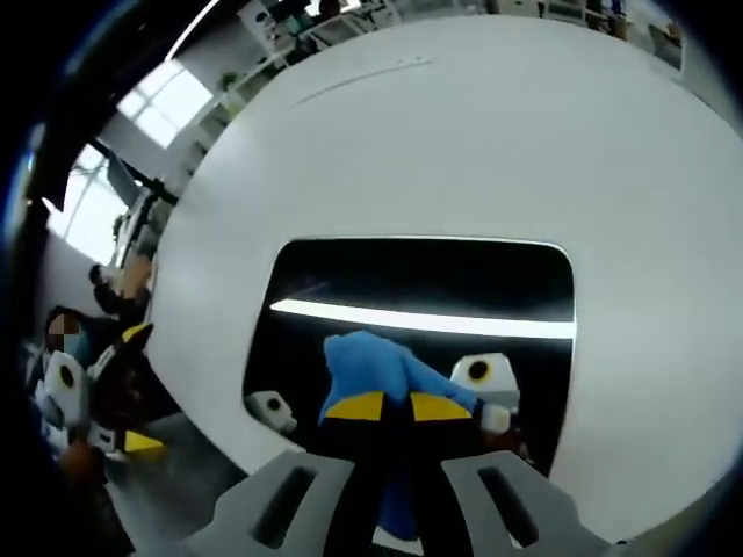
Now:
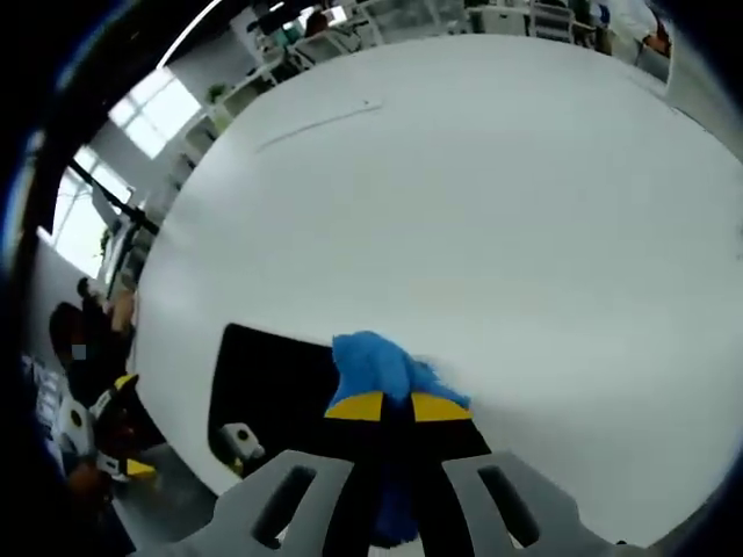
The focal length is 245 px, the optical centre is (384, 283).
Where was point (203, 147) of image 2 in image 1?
[216, 134]
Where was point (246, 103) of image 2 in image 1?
[261, 89]
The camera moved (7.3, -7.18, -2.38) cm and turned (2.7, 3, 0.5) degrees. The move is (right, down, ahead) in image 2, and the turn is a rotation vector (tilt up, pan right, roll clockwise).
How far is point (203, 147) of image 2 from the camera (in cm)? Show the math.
Same point in image 1: (216, 134)
Lens distortion: too large to triangulate
Depth ≈ 297.5 cm
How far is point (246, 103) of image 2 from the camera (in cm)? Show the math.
Same point in image 1: (261, 89)
Lens distortion: too large to triangulate
Depth ≈ 252.3 cm
